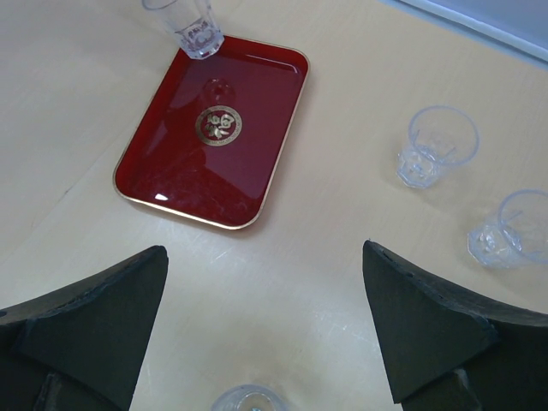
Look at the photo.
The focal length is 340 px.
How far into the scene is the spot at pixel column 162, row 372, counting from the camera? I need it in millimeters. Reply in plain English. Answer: From the lens, the spot at pixel column 162, row 372 is about 306 mm away.
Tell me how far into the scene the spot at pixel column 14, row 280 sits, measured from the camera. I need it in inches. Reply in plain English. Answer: The estimated depth of the spot at pixel column 14, row 280 from the camera is 13.4 in.
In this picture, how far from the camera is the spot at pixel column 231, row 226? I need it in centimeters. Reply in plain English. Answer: The estimated depth of the spot at pixel column 231, row 226 from the camera is 34.1 cm.
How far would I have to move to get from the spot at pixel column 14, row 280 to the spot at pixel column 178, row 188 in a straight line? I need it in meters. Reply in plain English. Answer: Taking depth into account, the spot at pixel column 14, row 280 and the spot at pixel column 178, row 188 are 0.188 m apart.
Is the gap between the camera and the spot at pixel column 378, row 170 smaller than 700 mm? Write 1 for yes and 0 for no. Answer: 1
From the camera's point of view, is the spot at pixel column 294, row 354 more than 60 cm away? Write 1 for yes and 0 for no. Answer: 0
